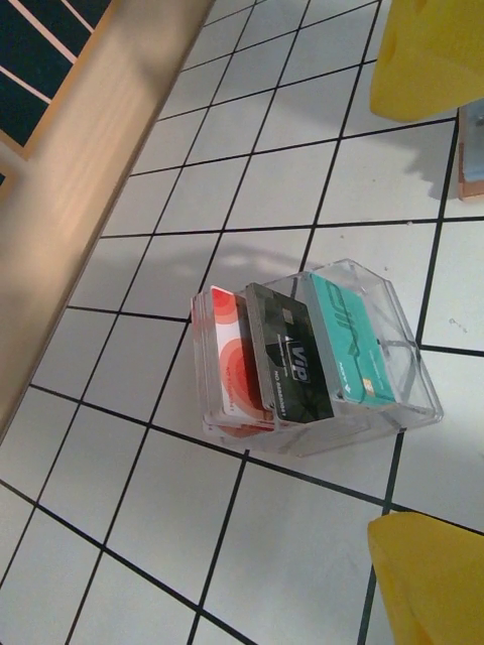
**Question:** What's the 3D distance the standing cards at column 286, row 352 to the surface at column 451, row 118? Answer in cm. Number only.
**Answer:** 24.6

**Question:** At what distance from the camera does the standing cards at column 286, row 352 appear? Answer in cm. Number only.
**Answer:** 24.6

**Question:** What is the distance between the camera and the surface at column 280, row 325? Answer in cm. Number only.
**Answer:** 25.6

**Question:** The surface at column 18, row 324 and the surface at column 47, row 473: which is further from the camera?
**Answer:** surface at column 18, row 324

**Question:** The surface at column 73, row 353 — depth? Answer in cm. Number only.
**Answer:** 43.7

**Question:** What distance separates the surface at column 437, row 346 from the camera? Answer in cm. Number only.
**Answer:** 25.4

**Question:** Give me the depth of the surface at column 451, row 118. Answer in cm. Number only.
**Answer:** 32.2

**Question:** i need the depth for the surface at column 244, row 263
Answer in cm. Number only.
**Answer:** 36.6

